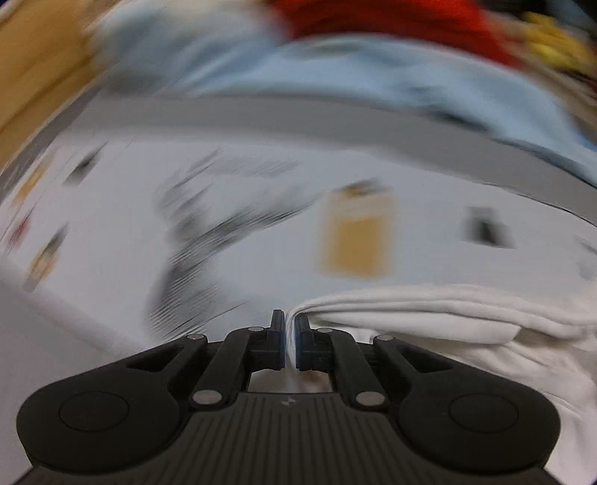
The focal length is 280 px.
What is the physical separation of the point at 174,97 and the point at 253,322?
48.2 cm

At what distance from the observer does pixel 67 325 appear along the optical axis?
0.237 meters

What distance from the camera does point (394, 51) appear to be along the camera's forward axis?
0.385m

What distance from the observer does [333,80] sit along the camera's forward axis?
0.429m

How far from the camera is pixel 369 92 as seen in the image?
0.417m

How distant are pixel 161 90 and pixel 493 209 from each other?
0.663 metres

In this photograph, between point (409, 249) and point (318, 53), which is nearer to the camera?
point (409, 249)

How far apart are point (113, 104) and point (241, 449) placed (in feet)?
2.369

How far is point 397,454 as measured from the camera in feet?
0.133

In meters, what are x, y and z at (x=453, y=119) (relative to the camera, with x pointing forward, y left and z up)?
(0.383, -0.280, 0.224)

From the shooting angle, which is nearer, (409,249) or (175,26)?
(409,249)

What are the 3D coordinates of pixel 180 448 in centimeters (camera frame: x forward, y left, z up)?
(4.1, 2.2, -4.0)

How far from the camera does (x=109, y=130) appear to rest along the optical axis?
432 millimetres

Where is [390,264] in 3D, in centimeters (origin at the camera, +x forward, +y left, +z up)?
(25.8, -9.6, -1.5)

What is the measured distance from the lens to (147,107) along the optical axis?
45.9 centimetres

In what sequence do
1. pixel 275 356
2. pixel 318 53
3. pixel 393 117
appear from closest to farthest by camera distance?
pixel 275 356, pixel 393 117, pixel 318 53

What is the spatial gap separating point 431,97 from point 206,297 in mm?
466

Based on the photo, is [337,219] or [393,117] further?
[393,117]

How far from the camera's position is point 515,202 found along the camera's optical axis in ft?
0.944

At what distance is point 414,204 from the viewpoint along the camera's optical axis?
29.3 cm

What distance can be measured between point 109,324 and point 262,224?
198 mm

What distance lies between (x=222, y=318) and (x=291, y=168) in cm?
19.4

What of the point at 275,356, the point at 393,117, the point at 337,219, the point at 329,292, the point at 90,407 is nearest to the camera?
the point at 90,407
